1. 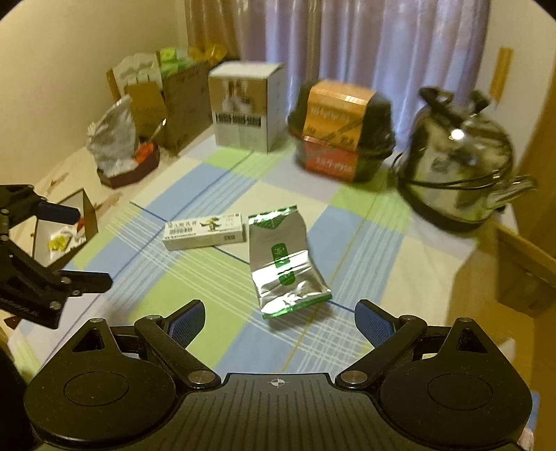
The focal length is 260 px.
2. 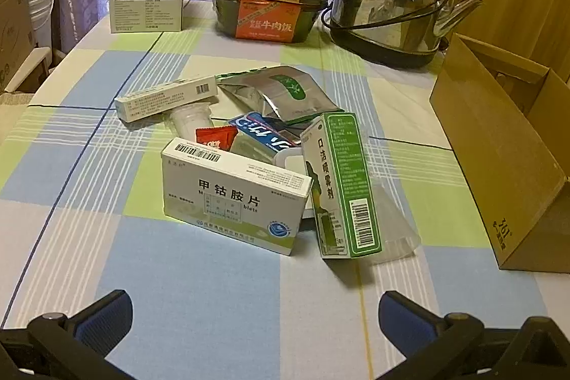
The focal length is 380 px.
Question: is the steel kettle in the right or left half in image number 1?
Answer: right

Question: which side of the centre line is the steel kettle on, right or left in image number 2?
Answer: right

